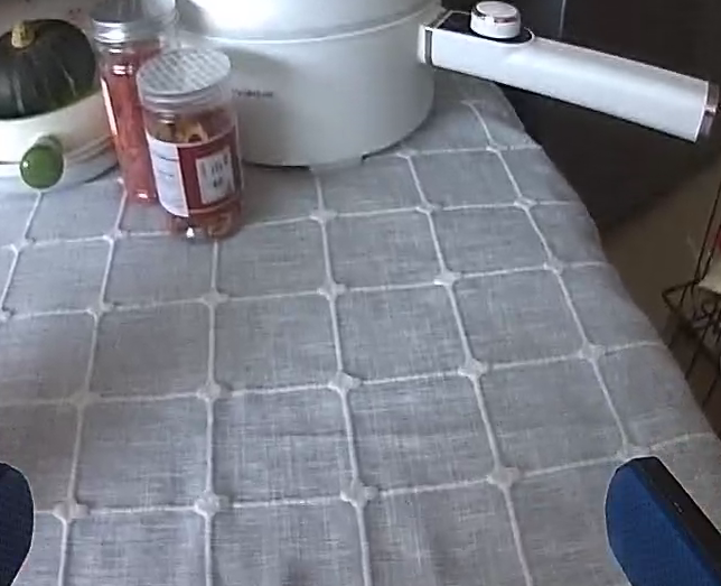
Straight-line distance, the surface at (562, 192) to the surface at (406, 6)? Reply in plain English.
As the crow flies, the surface at (562, 192) to the surface at (406, 6) is 17.6 centimetres.
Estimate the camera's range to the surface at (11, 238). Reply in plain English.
From the lens, the surface at (11, 238) is about 45.4 centimetres away.
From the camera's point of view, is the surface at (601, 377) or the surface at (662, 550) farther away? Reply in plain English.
Ranking the surface at (662, 550) and the surface at (601, 377) by depth, the farther comes out as the surface at (601, 377).
